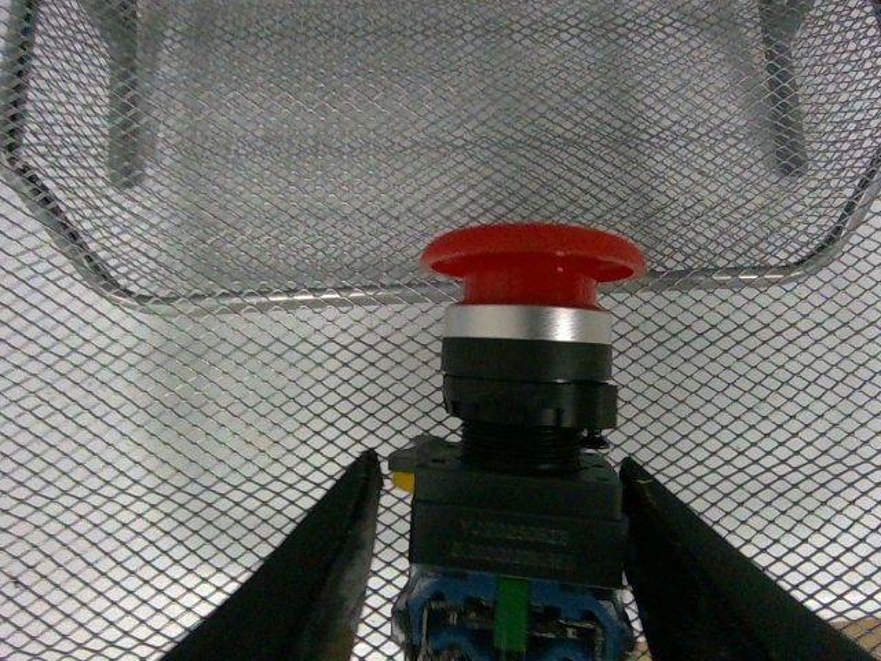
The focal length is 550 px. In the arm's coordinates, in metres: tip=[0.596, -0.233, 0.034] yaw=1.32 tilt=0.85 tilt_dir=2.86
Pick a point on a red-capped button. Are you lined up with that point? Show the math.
Red-capped button: pixel (537, 262)
Where the gripper would land if lowered straight down: (488, 454)
Error right in the picture ≈ 0.007 m
Error up in the picture ≈ 0.032 m
Picture right, in the arm's axes = (cos(yaw), sin(yaw)) = (cos(1.32), sin(1.32)) = (0.248, 0.969)
Picture up, in the arm's axes = (-sin(yaw), cos(yaw)) = (-0.969, 0.248)
Move = error right · picture right + error up · picture up = 0.007 · (0.248, 0.969) + 0.032 · (-0.969, 0.248) = (-0.029, 0.015) m
Goal = tip + move = (0.596, -0.233) + (-0.029, 0.015) = (0.567, -0.218) m
Length of the move = √((-0.029)² + 0.015²) = 0.033 m
Lined up (within 0.02 m)? 0.033 ≥ 0.02, so no
